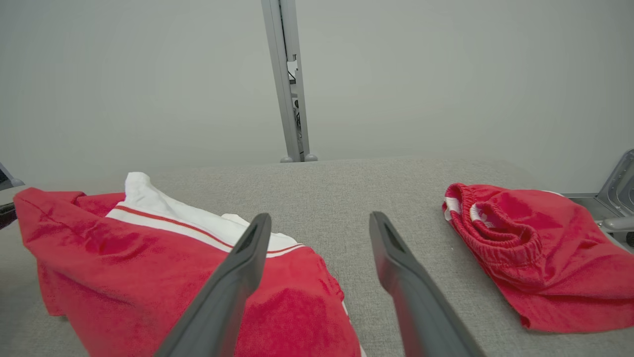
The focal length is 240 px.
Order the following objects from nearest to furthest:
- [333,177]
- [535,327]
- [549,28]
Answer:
1. [535,327]
2. [333,177]
3. [549,28]

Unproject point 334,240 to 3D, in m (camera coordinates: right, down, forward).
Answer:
(0.019, 0.045, 0.258)

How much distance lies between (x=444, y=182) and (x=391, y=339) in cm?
24.5

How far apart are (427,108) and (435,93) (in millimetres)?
39

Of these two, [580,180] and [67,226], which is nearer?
[67,226]

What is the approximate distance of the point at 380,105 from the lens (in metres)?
0.644

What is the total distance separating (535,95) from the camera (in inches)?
23.78

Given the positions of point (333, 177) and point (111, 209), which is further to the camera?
point (333, 177)

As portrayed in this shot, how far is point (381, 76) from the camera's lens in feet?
1.974

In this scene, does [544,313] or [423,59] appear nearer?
[544,313]

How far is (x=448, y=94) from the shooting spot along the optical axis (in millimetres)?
618

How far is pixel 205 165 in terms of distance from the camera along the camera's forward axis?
0.758 m

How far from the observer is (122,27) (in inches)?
21.48

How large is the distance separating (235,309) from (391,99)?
2.193ft

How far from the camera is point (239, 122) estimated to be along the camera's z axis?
2.223 ft

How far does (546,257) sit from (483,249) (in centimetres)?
5.3

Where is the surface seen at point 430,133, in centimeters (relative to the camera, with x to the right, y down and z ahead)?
(31.8, -18.3, 68.0)

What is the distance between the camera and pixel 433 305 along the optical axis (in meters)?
0.065

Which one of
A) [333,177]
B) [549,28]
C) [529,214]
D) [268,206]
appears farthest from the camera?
[549,28]

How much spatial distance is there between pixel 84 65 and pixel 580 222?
991mm

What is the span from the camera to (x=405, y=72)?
592 millimetres

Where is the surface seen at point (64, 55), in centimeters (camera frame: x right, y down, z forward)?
(-63.2, -36.0, 57.8)

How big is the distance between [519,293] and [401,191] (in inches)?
6.83
